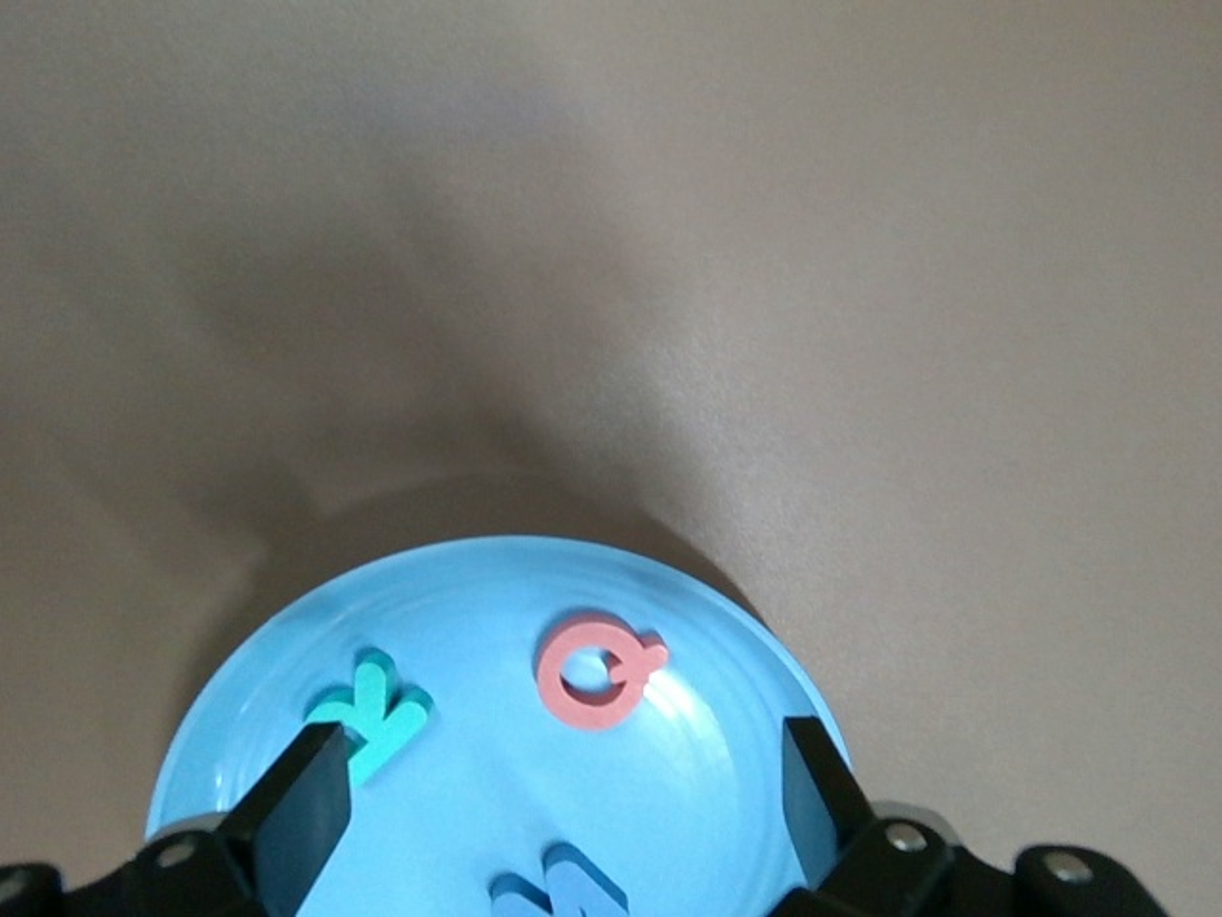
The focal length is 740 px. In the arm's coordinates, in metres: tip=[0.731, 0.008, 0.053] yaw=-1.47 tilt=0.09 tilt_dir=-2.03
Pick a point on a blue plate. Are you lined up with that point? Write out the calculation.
Blue plate: pixel (669, 797)
Spot straight below the gripper: (563, 648)
Gap right in the picture ≈ 0.031 m
Gap up in the picture ≈ -0.053 m
Picture right, in the arm's axes = (cos(yaw), sin(yaw)) = (cos(-1.47), sin(-1.47)) = (0.101, -0.995)
Picture up, in the arm's axes = (-sin(yaw), cos(yaw)) = (0.995, 0.101)
Move = gap right * picture right + gap up * picture up = 0.031 * (0.101, -0.995) + (-0.053) * (0.995, 0.101) = (-0.050, -0.036) m
Goal = tip + move = (0.731, 0.008) + (-0.050, -0.036) = (0.681, -0.028) m
Length of the move = sqrt((-0.050)^2 + (-0.036)^2) = 0.062 m
Lined up (within 0.02 m)? 0.062 >= 0.02, so no
